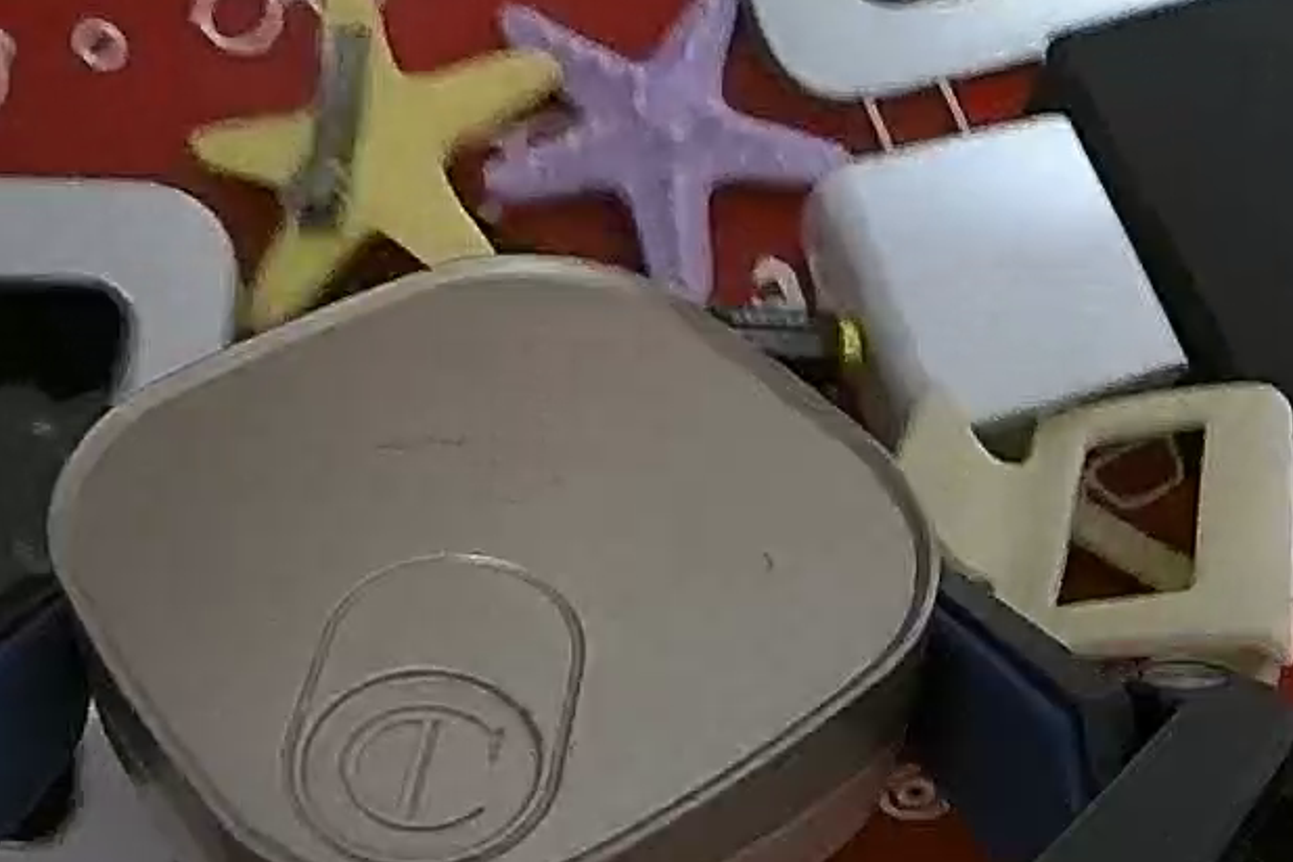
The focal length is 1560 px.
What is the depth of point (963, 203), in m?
0.202
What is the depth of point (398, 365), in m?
0.134
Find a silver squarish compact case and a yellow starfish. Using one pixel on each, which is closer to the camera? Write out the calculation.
Silver squarish compact case: at (494, 580), depth ~ 11.8 cm
Yellow starfish: at (369, 141), depth ~ 20.6 cm
Compare the depths: 11.8 < 20.6
Closer to the camera: silver squarish compact case
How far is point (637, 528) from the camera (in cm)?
12.1
